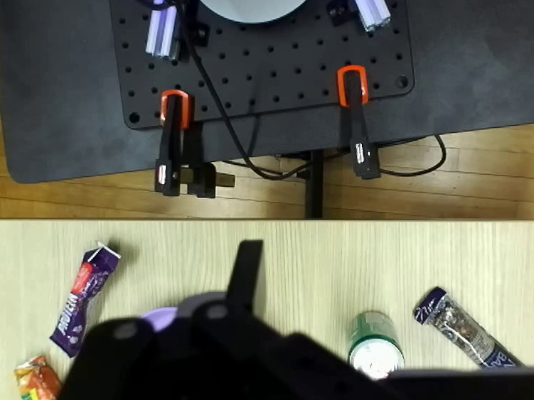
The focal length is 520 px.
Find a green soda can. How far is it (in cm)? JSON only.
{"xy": [373, 330], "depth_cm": 52.9}
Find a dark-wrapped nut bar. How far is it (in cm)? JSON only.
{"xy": [464, 330], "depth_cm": 57.8}
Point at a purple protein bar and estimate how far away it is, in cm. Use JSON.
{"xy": [84, 299], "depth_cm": 61.1}
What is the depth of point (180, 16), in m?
0.495
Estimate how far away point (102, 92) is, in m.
0.560
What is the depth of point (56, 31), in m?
0.562
